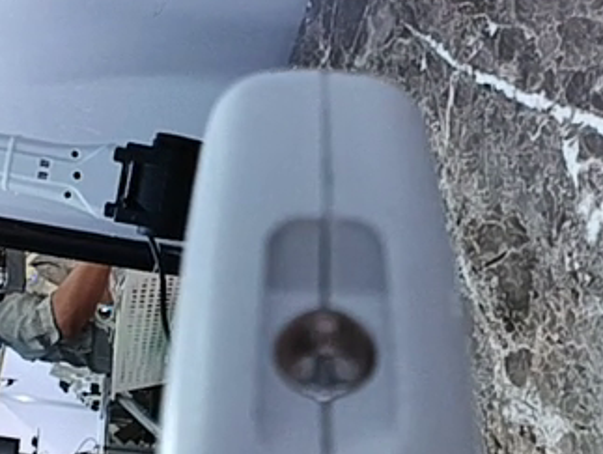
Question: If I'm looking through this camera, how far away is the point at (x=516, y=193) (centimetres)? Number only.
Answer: 25.6

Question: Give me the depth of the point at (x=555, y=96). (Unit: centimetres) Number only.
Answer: 23.9

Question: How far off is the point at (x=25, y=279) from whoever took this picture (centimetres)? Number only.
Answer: 102.0

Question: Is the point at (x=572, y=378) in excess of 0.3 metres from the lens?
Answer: no

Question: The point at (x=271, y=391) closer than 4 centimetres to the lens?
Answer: no

